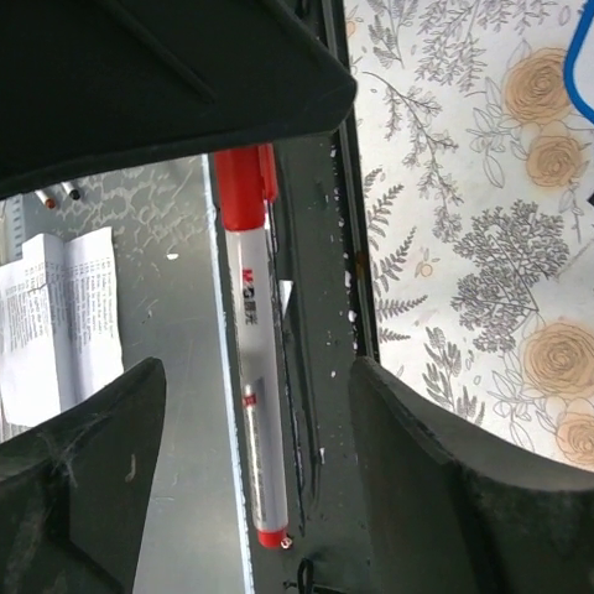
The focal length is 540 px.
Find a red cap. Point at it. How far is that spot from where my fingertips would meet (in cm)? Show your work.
Where the fingertips would meet: pixel (255, 369), depth ≈ 14.9 cm
Red cap: pixel (248, 186), depth ≈ 12.8 cm
Forward = object depth − fingertip depth = 12.8 − 14.9 = -2.1 cm
Right of the fingertips ≈ -0.2 cm
Down from the fingertips ≈ -4.6 cm
Distance = √(forward² + right² + down²) = √((-2.1)² + (-0.2)² + (-4.6)²) = 5.1 cm
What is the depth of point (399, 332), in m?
0.345
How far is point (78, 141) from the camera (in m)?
0.097
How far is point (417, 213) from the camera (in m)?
0.335
